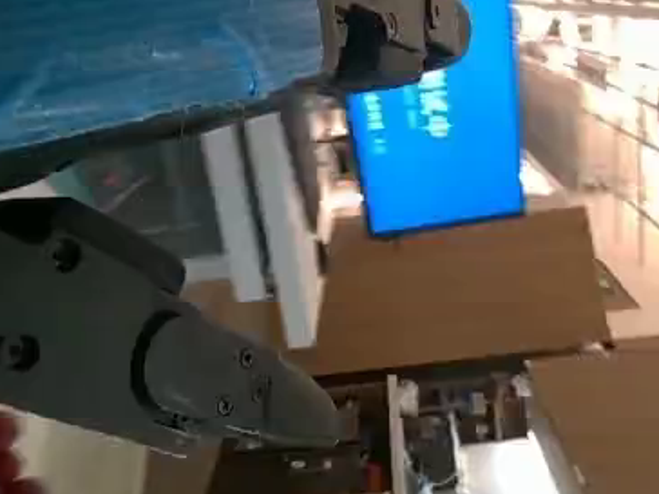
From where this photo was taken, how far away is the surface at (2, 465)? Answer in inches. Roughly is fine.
It's 13 in away.
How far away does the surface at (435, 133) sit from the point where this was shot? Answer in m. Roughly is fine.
1.60 m, roughly.
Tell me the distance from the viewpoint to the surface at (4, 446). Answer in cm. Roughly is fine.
I'd estimate 33 cm.
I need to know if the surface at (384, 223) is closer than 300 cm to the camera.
Yes
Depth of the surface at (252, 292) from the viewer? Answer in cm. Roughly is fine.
Its depth is about 151 cm.
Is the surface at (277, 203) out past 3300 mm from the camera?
No
